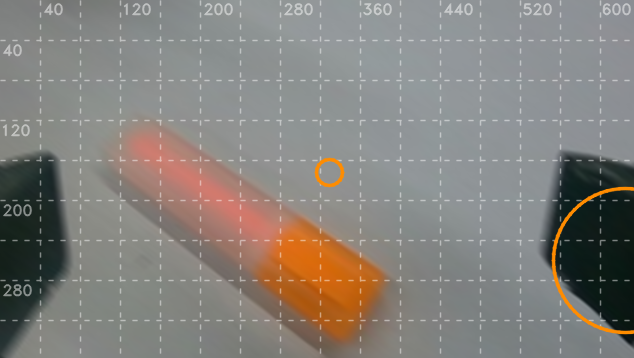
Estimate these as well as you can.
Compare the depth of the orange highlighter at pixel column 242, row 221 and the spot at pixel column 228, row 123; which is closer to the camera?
Should be the orange highlighter at pixel column 242, row 221.
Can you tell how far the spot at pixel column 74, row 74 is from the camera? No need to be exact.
It's 0.22 m away.
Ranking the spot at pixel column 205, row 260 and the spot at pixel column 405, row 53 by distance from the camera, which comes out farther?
The spot at pixel column 405, row 53 lies farther out.
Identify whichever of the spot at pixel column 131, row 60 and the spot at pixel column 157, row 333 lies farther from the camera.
the spot at pixel column 131, row 60
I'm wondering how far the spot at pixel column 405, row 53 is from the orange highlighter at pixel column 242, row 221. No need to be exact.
Roughly 0.12 m.
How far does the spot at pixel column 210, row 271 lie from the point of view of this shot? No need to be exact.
Maybe 0.18 m.
